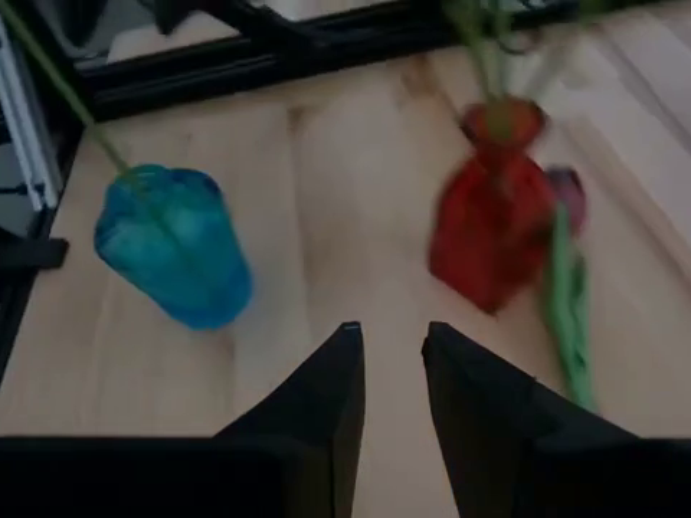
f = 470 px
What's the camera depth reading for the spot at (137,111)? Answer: About 44.0 cm
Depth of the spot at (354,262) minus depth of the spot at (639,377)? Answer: About 7.0 cm
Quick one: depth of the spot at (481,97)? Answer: About 38.0 cm
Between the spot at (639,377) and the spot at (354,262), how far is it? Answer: About 16.8 cm
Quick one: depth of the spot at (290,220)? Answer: About 32.9 cm
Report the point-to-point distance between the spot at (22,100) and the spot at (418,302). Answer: About 34.1 cm
